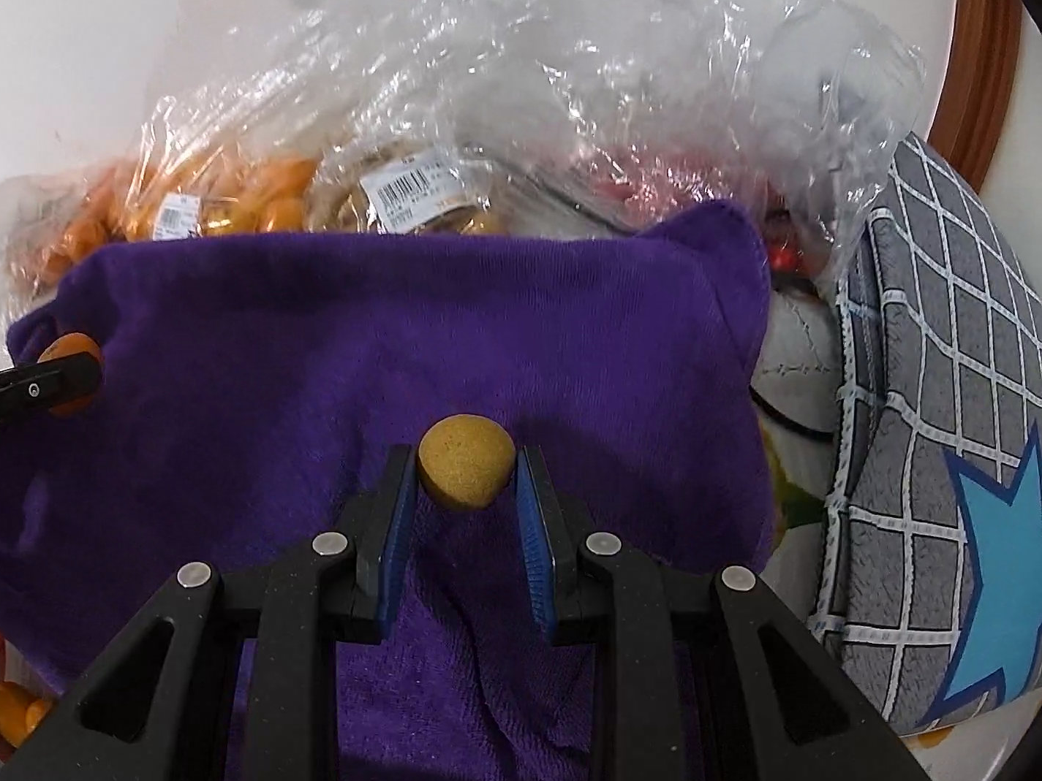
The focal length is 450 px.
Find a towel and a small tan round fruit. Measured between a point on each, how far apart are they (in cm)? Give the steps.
Towel: at (383, 345), depth ≈ 18.2 cm
Small tan round fruit: at (466, 463), depth ≈ 11.1 cm
Gap across the image ≈ 4.5 cm
Depth gap = 18.2 - 11.1 = 7.1 cm
Distance = √(gap across the image² + depth gap²) = √(4.5² + 7.1²) = 8.4 cm
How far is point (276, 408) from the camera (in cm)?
16.7
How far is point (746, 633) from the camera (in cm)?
4.8
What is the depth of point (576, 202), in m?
0.189
